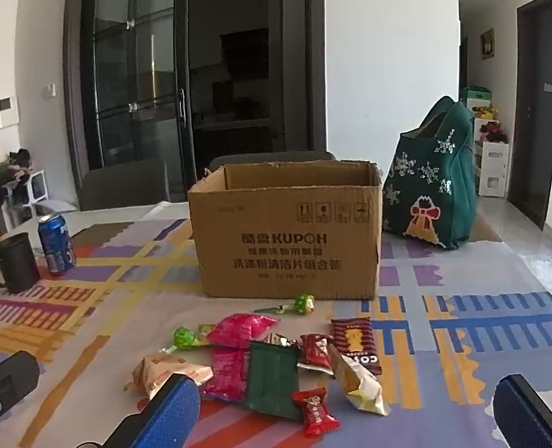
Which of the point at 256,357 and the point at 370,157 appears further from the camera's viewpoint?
the point at 370,157

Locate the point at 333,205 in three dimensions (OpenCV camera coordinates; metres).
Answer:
(0.063, -0.020, 0.398)

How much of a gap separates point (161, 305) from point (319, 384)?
0.268 meters

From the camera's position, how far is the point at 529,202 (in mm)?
2883

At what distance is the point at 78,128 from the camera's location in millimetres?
1956

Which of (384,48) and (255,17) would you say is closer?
(384,48)

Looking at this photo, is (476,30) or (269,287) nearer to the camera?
(269,287)

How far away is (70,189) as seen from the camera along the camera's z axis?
6.763ft

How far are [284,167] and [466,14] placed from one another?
4.829 metres

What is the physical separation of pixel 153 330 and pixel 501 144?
3.744 meters

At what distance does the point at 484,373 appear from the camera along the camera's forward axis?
0.928ft

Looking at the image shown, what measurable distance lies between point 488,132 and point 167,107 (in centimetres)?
319.1

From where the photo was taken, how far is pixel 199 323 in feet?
1.399

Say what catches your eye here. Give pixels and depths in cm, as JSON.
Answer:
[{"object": "small red candy", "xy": [316, 411], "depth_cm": 26.3}, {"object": "green bag", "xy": [434, 194], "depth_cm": 53.3}]

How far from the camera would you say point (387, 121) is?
1523 mm

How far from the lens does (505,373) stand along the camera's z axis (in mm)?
276

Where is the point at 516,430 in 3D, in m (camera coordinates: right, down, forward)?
(0.065, 0.057, 0.071)

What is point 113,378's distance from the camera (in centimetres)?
34.1
